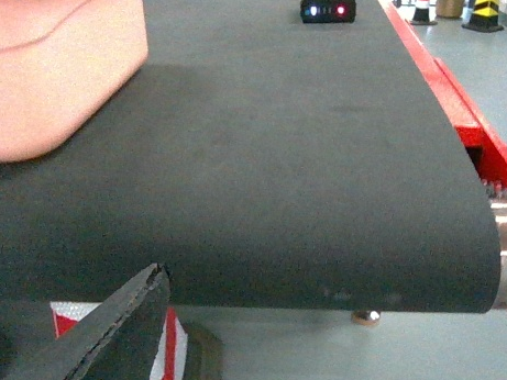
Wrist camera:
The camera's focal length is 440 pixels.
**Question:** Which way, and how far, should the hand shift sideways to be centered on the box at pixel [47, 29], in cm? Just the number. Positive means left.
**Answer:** 20.3

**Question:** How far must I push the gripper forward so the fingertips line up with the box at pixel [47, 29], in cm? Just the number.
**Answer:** 25.8

